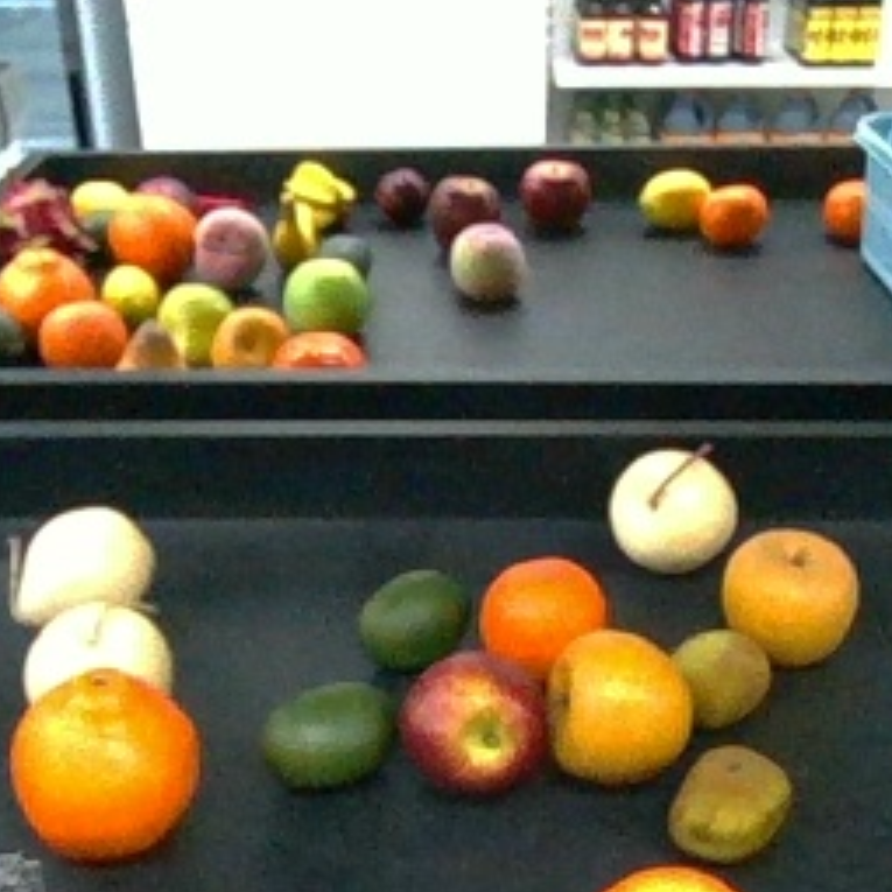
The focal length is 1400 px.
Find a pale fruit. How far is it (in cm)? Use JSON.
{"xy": [673, 512], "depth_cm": 95.1}
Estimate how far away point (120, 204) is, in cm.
151.2
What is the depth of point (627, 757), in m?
0.750
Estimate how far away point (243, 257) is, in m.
1.449
